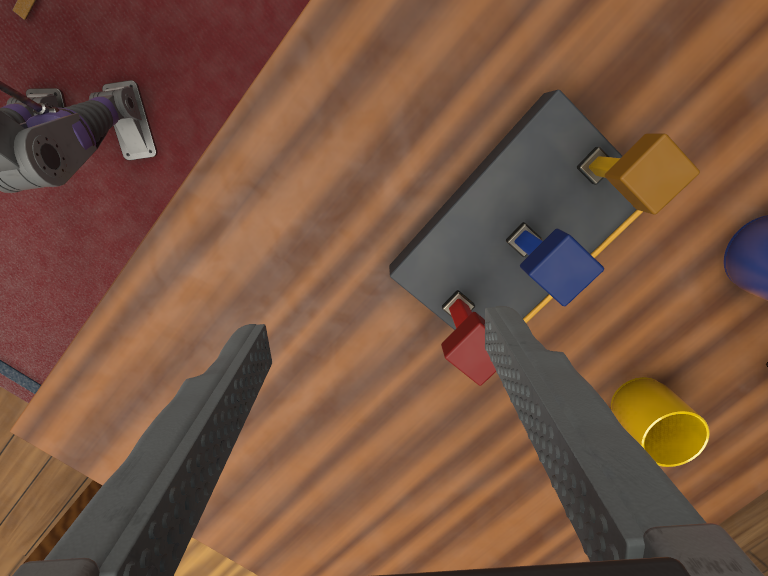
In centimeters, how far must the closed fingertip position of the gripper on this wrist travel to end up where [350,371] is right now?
30.1

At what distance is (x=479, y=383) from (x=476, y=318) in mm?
47

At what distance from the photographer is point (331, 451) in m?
0.49

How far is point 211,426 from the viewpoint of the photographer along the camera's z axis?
111 millimetres

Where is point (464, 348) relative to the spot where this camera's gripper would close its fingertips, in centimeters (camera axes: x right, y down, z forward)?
(5.8, 2.4, 13.8)

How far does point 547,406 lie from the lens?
10.4cm

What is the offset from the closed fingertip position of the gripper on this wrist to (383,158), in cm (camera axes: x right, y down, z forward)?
(0.2, -13.2, 22.2)

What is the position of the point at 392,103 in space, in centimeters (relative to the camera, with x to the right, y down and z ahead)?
(0.7, -15.6, 37.5)

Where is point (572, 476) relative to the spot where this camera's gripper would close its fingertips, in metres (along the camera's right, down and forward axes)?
(0.041, 0.020, -0.078)

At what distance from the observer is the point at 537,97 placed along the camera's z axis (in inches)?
14.71

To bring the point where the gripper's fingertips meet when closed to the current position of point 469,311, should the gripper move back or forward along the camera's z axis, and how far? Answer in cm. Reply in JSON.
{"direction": "forward", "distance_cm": 20.5}

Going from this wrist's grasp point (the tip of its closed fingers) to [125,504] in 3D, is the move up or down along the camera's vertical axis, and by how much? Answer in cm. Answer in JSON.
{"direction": "down", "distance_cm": 2.3}

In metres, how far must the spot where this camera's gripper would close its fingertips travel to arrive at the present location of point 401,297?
0.27

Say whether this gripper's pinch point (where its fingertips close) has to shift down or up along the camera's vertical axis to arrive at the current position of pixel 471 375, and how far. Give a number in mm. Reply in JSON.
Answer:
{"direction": "down", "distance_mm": 44}

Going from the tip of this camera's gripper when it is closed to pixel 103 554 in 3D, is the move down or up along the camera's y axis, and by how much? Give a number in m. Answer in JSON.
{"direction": "down", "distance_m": 0.026}

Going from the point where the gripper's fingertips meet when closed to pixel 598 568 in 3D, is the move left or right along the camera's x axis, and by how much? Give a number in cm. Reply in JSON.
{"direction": "right", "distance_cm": 2.9}

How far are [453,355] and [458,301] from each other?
0.09 m

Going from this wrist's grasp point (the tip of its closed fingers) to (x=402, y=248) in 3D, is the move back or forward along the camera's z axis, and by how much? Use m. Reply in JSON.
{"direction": "forward", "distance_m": 0.249}

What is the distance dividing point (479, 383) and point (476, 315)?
0.05 metres

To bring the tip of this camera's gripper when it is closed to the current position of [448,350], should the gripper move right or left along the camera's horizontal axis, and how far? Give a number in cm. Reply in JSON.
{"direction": "right", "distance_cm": 4.8}
